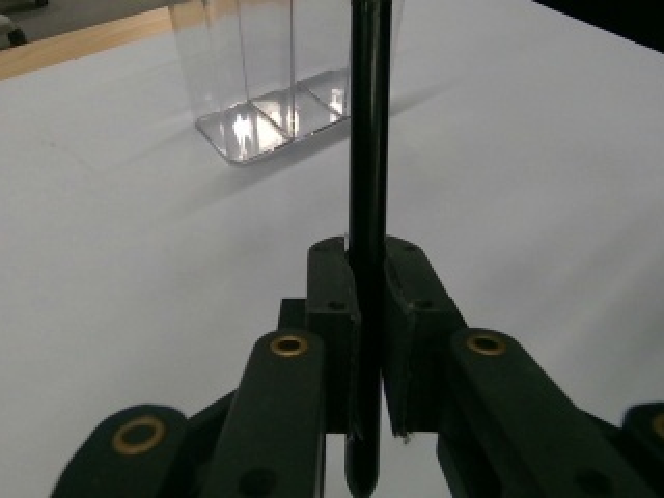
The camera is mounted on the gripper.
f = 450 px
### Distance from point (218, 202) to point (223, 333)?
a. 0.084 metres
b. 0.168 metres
a.

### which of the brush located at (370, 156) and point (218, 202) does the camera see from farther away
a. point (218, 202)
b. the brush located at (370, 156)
a.

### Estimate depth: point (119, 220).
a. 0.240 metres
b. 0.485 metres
a.

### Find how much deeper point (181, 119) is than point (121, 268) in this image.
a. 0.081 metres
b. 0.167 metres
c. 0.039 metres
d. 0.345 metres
a.

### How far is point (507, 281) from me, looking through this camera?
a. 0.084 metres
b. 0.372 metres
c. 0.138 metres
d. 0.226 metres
d.

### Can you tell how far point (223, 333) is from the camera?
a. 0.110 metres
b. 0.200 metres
b.

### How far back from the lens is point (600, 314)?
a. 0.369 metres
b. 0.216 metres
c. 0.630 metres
b.

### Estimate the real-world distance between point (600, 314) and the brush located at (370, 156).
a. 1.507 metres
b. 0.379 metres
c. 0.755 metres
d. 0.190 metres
d.

